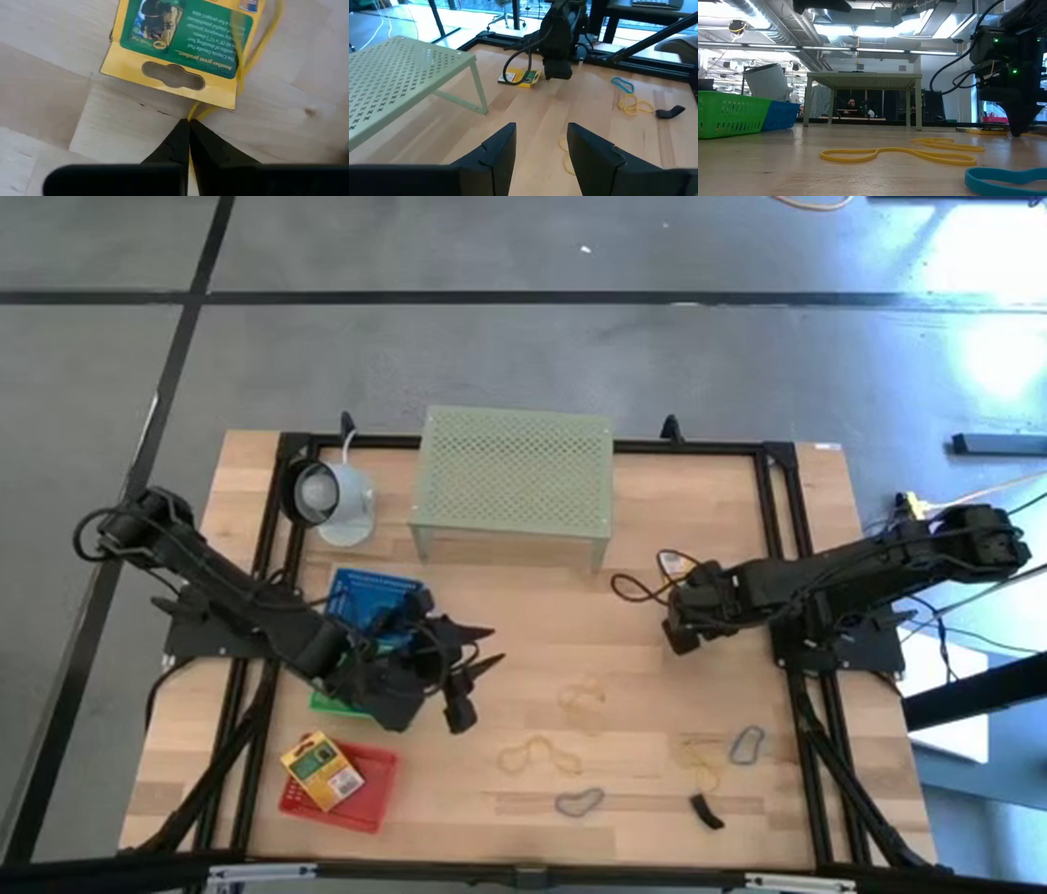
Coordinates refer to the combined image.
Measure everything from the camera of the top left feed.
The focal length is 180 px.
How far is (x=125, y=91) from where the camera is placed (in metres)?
0.10

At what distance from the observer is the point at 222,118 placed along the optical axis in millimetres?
106

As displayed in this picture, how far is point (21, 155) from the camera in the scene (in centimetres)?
10.3

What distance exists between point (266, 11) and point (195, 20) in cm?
4.4

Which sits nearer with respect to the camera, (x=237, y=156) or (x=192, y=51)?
(x=237, y=156)

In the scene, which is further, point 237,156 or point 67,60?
point 67,60

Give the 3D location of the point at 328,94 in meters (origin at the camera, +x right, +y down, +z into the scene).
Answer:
(0.095, -0.001, 0.108)

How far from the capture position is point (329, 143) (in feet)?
0.37

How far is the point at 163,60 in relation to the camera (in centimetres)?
8.7

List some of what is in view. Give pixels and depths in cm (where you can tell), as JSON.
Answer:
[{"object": "yellow band", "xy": [241, 69]}, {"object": "yellow box", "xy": [182, 46], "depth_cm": 8.6}]

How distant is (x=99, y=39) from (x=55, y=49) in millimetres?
24

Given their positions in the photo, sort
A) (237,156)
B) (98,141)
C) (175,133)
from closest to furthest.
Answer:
(237,156) < (175,133) < (98,141)

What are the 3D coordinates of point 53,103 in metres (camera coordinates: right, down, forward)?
(-0.067, 0.004, 0.099)

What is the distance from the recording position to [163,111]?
0.10 metres

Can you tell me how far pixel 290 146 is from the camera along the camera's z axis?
0.370 feet

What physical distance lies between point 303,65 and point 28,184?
180 mm

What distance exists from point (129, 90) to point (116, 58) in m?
0.02

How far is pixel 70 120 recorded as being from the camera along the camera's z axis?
101 millimetres
